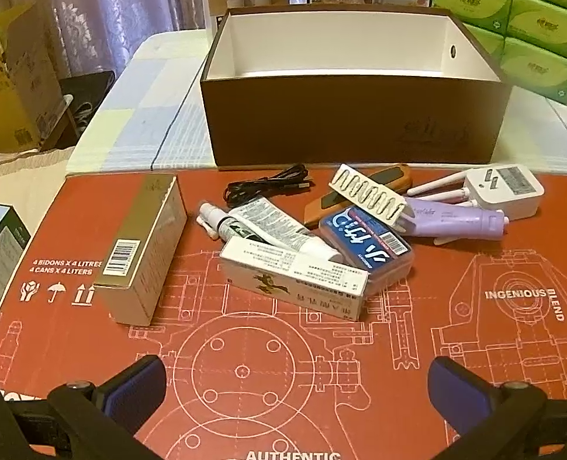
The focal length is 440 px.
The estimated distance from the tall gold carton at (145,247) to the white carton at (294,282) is 130 mm.
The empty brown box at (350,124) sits 465 mm from the camera.
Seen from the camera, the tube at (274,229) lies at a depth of 431 mm.
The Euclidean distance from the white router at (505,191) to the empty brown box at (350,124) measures 184 mm.
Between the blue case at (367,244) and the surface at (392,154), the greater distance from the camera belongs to the surface at (392,154).
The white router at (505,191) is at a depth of 421 mm.
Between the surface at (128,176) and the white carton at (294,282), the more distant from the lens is the surface at (128,176).
